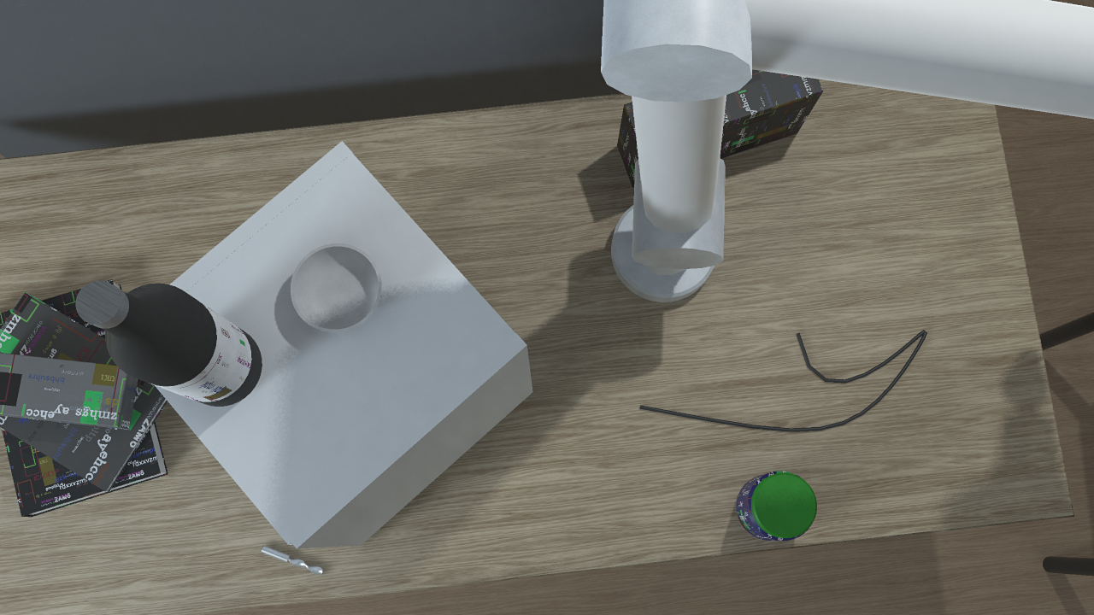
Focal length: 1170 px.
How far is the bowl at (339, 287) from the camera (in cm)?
107.9
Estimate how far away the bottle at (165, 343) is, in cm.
88.1
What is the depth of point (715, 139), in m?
1.00
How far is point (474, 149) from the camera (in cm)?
150.5
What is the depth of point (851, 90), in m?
1.52
